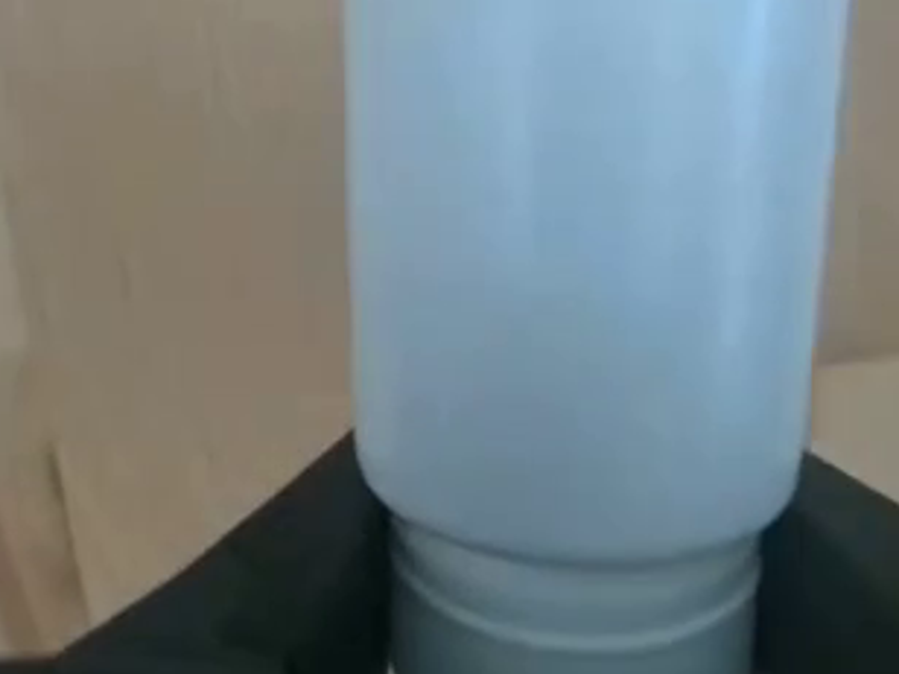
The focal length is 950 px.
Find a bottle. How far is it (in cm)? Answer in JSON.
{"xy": [596, 1], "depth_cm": 6.7}
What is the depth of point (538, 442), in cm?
7.5
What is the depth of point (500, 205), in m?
0.072
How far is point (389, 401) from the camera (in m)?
0.083
